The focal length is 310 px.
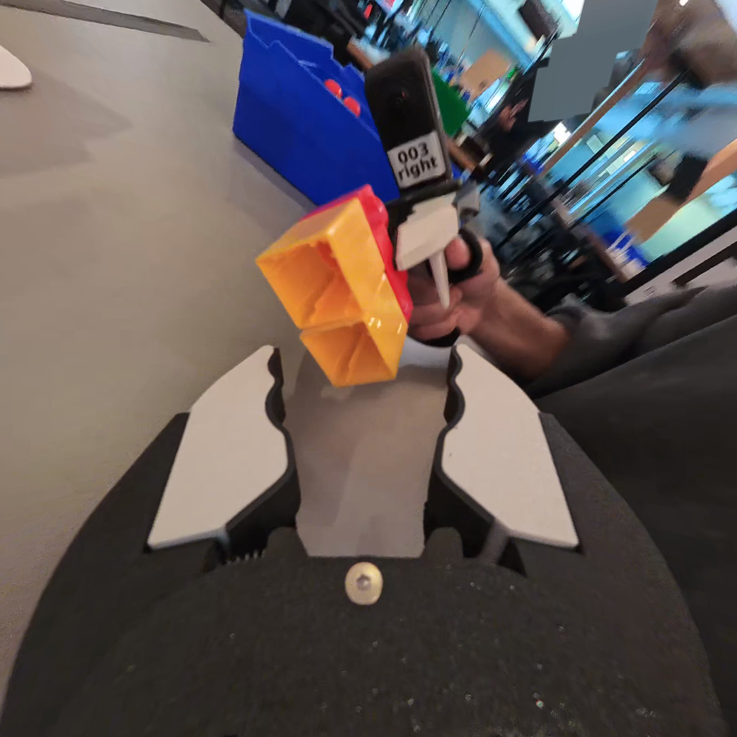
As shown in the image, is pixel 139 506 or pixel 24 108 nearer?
pixel 139 506

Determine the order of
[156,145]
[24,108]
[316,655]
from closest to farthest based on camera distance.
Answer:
[316,655], [24,108], [156,145]

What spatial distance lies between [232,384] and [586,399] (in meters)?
0.34

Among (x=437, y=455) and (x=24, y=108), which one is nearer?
(x=437, y=455)

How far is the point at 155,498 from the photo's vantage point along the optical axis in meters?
0.07

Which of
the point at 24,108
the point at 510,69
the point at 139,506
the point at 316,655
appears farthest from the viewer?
the point at 510,69

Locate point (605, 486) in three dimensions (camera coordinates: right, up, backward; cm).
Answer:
(5.2, -2.6, -6.8)

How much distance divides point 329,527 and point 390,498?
2.10 inches

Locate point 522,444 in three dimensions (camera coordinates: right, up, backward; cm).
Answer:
(3.9, -1.9, -7.8)

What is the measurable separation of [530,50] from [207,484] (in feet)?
19.84

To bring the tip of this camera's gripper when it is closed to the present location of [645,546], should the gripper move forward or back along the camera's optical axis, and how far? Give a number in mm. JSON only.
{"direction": "back", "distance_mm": 85}

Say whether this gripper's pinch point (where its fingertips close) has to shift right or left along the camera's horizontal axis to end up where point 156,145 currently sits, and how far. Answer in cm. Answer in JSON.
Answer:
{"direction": "left", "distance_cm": 18.7}

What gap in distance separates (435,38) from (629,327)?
569.8cm

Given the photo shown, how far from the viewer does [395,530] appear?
8.17 inches

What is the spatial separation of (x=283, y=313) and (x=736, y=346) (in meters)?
0.36

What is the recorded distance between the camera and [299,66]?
29.3cm

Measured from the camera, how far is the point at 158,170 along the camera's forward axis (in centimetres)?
25.9

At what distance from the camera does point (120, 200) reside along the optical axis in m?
0.22

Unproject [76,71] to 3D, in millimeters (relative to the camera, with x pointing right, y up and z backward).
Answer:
(-251, 255, -265)

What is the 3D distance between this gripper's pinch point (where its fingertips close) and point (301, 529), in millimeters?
111

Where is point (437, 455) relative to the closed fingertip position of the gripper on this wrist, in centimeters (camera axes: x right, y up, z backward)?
(1.8, -3.1, 6.8)

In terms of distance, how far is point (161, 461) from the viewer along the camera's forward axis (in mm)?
74

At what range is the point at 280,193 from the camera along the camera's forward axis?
13.71 inches

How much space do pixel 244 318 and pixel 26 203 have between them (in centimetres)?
13.4

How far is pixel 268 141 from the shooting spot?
0.35 meters

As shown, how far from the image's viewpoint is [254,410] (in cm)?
8.9

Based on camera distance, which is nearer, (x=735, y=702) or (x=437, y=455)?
(x=437, y=455)
